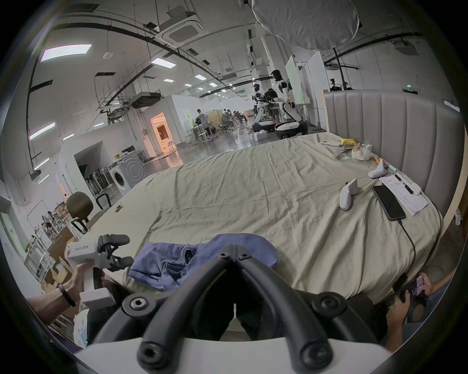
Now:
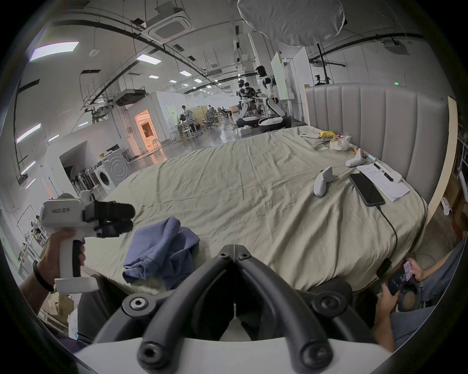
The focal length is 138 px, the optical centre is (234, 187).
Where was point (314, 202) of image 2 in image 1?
[340, 216]
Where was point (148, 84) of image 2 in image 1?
[164, 87]
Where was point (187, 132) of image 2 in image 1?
[203, 136]
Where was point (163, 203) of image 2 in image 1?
[182, 211]
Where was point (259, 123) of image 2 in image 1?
[276, 128]
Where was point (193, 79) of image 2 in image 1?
[208, 83]
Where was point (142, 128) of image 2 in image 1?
[158, 130]
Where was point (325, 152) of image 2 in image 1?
[348, 161]
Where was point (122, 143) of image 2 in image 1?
[138, 145]
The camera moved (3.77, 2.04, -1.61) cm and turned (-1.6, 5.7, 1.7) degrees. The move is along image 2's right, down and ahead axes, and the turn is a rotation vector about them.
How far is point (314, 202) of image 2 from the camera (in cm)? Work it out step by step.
Same point in image 1: (340, 216)
Lens distortion: too large to triangulate
Depth ~ 35.5 cm
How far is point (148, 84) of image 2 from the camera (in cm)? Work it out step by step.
Same point in image 1: (164, 87)
Lens distortion: too large to triangulate
Depth ~ 526.6 cm
